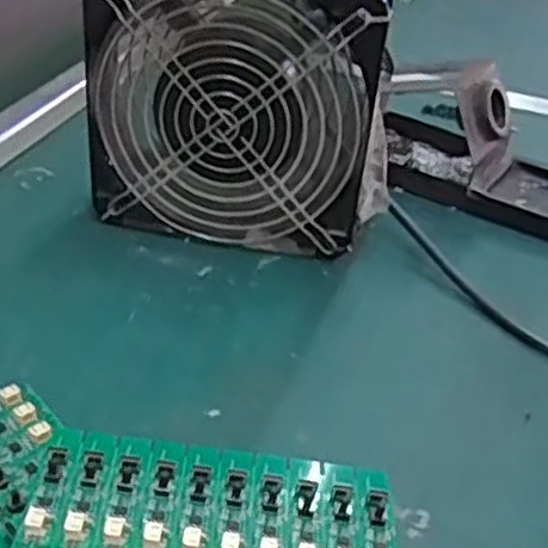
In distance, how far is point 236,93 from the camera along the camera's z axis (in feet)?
1.404

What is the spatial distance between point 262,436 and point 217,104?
0.173 m

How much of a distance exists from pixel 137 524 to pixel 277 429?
0.269ft

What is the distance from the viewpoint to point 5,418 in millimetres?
351

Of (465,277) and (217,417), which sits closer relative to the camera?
(217,417)

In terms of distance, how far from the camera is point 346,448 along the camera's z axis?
0.359m

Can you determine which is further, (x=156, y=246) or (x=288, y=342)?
(x=156, y=246)

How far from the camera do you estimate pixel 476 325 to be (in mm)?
443

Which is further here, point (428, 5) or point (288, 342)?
point (428, 5)

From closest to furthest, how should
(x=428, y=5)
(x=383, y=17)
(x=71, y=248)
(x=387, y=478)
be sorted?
(x=387, y=478), (x=383, y=17), (x=71, y=248), (x=428, y=5)

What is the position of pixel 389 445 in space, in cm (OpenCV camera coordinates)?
(5.0, 7.4, 36.3)

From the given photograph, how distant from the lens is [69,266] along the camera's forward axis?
449mm

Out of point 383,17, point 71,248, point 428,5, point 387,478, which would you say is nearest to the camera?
point 387,478

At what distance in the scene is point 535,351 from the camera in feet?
1.391

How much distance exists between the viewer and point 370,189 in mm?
465

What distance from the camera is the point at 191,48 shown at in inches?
16.53

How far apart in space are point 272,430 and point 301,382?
36 mm

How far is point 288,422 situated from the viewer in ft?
1.200

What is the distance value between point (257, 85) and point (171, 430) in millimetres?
177

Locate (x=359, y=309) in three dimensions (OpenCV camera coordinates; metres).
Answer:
(0.045, 0.019, 0.445)

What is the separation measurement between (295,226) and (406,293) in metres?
0.071

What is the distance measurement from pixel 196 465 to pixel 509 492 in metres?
0.132

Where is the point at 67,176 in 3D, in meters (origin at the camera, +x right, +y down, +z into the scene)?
(-0.128, -0.061, 0.522)
